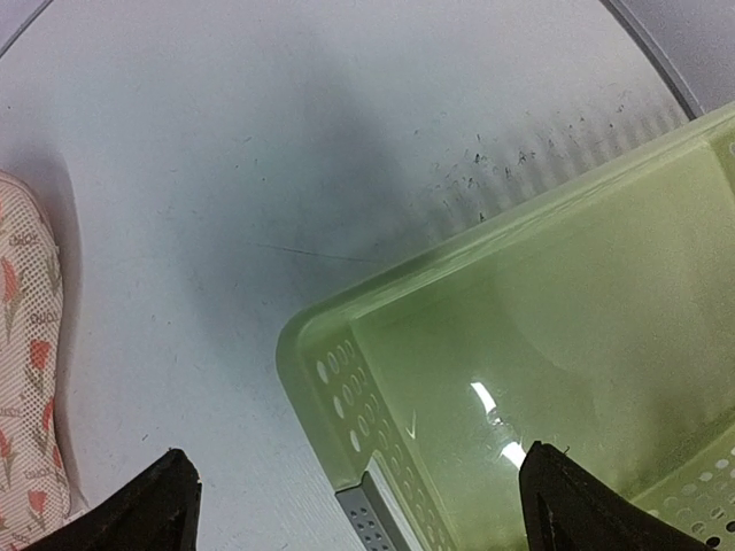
(1) From the tips of the fingers, how far forward along the approach axis is the basket at (x=570, y=324)?
Solution: 4.0 inches
(2) Tell me whether the basket at (x=570, y=324) is left or right of the end effector.
Solution: right
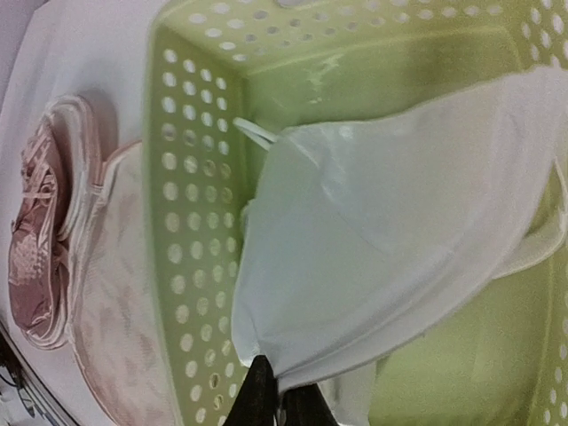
(3) From the tips of the fingers, how far forward along the approach axis is the basket at (x=279, y=64)?
Solution: 6.0 inches
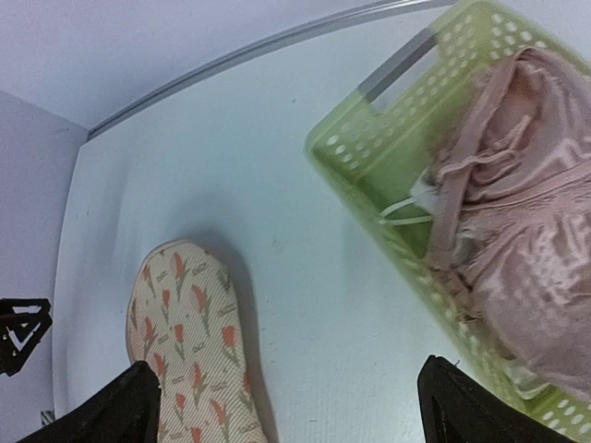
(4) From the tips of the fingers, how far forward along the approach axis is the basket at (x=367, y=147)?
Solution: 8.1 inches
